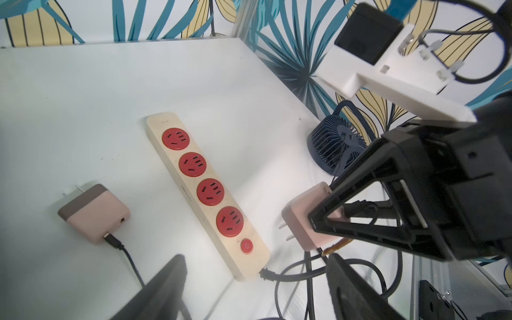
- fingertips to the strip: 15.8 centimeters
